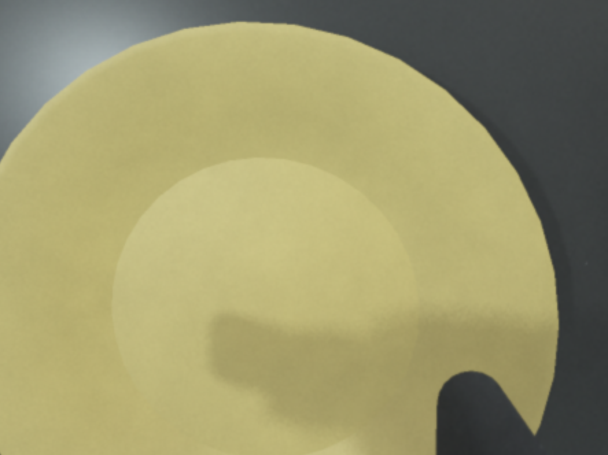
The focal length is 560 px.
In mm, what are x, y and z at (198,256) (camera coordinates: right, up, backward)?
(-35, -10, -195)

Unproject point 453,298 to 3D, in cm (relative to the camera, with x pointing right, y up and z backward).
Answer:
(4.9, -2.3, -18.3)

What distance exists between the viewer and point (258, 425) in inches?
7.94

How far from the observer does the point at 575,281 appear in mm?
186

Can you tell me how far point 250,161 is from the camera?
188 millimetres

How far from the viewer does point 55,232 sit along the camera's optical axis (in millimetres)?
189

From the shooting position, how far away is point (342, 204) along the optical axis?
187 millimetres

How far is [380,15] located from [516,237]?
84 mm

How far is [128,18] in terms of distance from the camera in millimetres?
190

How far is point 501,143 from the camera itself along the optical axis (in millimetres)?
182

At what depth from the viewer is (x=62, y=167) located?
0.182m
